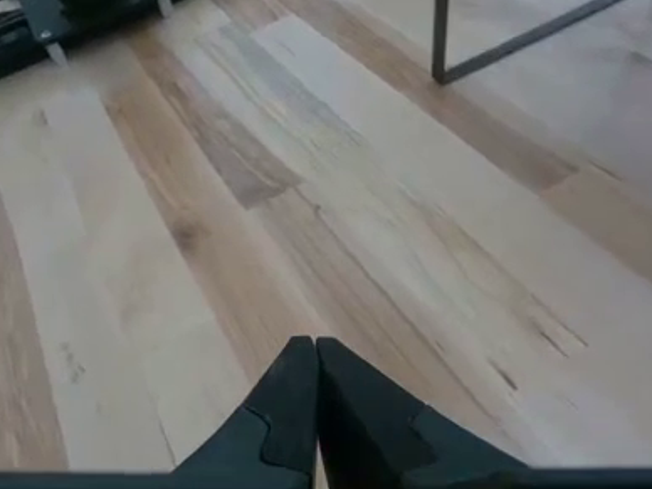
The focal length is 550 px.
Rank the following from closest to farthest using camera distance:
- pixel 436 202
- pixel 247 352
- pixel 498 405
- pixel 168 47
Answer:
pixel 498 405
pixel 247 352
pixel 436 202
pixel 168 47

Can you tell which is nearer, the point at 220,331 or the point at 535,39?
the point at 220,331

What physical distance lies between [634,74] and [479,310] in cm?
20.0

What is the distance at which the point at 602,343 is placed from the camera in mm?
241

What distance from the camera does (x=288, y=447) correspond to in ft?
0.205

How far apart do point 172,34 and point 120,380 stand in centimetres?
33.0

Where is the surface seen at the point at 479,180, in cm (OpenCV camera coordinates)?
(8.2, -3.4, 31.1)

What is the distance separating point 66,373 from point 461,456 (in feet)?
0.800

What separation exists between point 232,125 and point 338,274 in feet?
0.495

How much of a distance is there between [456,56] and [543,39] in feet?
0.190

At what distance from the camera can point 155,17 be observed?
49.3cm

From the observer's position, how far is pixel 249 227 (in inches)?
12.06

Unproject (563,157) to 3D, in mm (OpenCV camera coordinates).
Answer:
(128, -47, 315)

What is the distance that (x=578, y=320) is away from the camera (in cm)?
24.9

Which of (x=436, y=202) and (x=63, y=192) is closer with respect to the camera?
(x=436, y=202)

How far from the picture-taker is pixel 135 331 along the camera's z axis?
26.8 centimetres

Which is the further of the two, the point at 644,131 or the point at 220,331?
the point at 644,131

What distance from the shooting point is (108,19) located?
46.7 cm

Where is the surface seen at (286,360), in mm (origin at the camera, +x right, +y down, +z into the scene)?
(-7, 20, 93)

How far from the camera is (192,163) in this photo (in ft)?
1.147

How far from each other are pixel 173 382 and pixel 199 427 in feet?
0.089

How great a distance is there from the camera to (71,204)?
0.339 meters

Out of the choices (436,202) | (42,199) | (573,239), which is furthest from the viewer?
(42,199)
